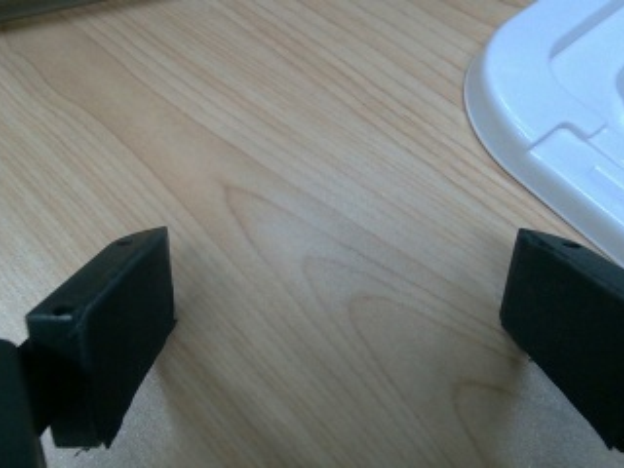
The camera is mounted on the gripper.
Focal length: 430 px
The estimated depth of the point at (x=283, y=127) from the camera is 0.128 m.
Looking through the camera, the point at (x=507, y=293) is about 0.098 m away.
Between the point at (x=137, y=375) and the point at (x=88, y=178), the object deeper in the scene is the point at (x=88, y=178).
